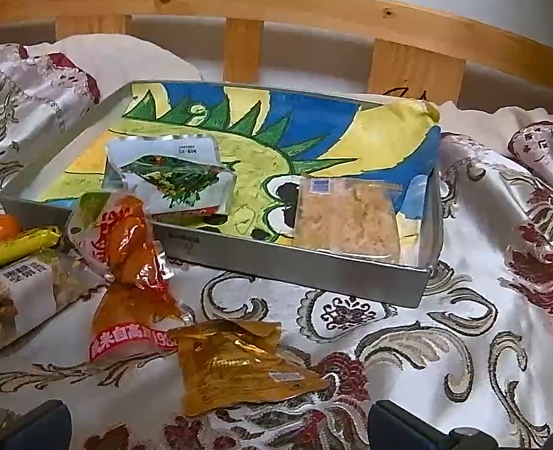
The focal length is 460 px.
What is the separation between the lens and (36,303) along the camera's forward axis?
0.254 m

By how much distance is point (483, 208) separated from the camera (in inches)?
14.23

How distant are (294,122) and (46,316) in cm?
32.6

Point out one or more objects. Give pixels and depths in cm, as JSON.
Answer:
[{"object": "orange-red pouch", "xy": [130, 269], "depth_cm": 27.3}, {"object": "pale flaky snack", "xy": [347, 223], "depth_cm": 33.6}, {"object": "metal tray", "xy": [275, 269], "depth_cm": 30.6}, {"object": "green vegetable packet", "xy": [177, 173], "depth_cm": 32.7}, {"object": "gold pouch", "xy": [238, 364], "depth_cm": 20.4}, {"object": "wooden rail", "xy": [275, 8], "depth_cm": 53.8}]

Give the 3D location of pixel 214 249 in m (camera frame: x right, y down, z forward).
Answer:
(-0.042, 0.017, 0.310)

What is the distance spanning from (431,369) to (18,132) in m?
0.451

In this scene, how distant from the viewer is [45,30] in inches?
23.48

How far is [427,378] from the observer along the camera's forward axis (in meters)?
0.213

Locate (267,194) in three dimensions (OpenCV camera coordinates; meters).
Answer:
(-0.008, -0.026, 0.395)

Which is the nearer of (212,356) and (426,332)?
(212,356)

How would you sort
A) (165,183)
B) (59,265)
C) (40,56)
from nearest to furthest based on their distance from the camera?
(59,265), (165,183), (40,56)

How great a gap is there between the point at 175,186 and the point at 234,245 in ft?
0.206

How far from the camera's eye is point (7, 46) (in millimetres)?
505

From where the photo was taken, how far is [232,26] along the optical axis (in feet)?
1.833

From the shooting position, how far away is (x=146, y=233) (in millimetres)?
281

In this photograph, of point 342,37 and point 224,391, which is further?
point 342,37

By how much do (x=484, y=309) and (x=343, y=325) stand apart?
0.298 ft

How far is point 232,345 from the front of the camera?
0.221m
